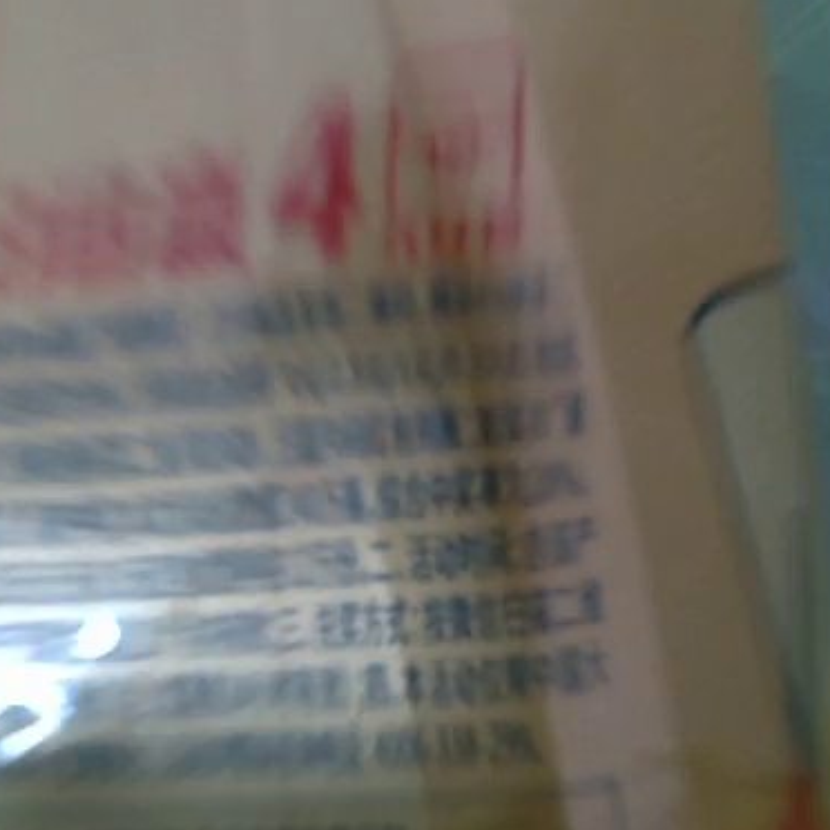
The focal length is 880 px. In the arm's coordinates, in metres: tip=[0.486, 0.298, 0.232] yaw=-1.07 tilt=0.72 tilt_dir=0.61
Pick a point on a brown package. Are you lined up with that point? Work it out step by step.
Brown package: at (335, 398)
Going straight down, the gripper lands at: (412, 695)
Offset right in the picture ≈ 0.000 m
Offset up in the picture ≈ 0.021 m
Picture right, in the arm's axes = (cos(yaw), sin(yaw)) = (cos(-1.07), sin(-1.07)) = (0.480, -0.877)
Picture up, in the arm's axes = (-sin(yaw), cos(yaw)) = (0.877, 0.480)
Move = offset right × picture right + offset up × picture up = 0.000 × (0.480, -0.877) + 0.021 × (0.877, 0.480) = (0.018, 0.010) m
Goal = tip + move = (0.486, 0.298) + (0.018, 0.010) = (0.504, 0.308) m
Distance to move = √(0.018² + 0.010²) = 0.021 m
Lined up (within 0.02 m)? 0.021 ≥ 0.02, so no
